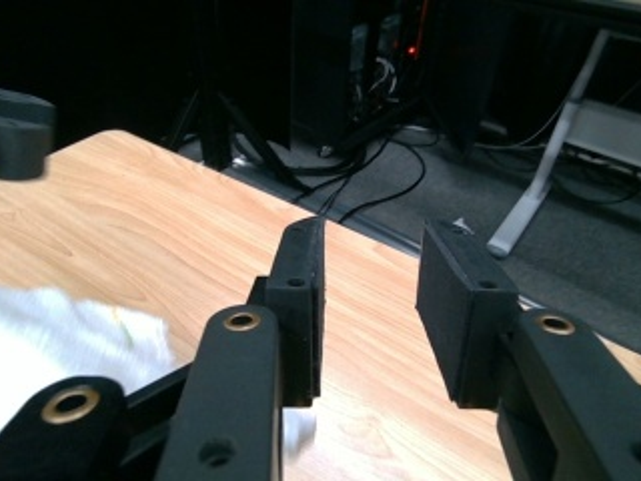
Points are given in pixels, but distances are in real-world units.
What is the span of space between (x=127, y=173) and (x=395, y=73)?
151.8 cm

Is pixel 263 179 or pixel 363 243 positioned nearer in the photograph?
pixel 363 243

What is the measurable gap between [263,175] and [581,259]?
1.094m

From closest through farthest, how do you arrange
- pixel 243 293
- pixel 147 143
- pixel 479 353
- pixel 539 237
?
pixel 479 353
pixel 243 293
pixel 147 143
pixel 539 237

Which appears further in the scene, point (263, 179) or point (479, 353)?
point (263, 179)

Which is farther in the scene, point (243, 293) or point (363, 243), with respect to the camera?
point (363, 243)

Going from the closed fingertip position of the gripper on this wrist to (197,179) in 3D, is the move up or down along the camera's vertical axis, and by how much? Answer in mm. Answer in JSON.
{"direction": "up", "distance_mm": 76}

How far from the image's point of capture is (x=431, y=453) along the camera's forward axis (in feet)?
0.906

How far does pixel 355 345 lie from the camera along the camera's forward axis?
1.105ft

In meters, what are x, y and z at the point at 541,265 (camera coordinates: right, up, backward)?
(0.677, -0.077, -1.301)

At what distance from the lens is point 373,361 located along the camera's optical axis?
0.327 meters

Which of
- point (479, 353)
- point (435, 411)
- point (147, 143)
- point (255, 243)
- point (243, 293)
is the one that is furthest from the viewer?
point (147, 143)

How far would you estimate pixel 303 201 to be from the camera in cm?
151.9

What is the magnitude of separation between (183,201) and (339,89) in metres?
1.106

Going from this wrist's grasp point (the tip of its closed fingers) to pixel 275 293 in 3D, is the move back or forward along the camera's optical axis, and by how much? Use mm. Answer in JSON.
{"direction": "back", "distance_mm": 36}

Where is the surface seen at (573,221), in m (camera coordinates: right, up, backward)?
(0.878, 0.066, -1.467)

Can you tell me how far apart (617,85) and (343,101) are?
938mm

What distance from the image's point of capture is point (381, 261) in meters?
0.406

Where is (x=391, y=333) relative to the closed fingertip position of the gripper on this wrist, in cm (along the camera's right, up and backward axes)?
(4.4, -6.8, -23.4)

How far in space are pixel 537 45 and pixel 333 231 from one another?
159.9cm

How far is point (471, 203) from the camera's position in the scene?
1535mm

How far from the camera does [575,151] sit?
5.729ft

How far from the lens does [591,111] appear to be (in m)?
1.286

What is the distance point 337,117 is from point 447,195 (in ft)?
1.594

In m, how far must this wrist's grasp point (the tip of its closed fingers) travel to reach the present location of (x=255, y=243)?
0.320

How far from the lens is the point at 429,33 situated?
172.3cm

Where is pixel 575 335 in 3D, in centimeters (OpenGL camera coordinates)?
(3.8, -1.4, -6.3)
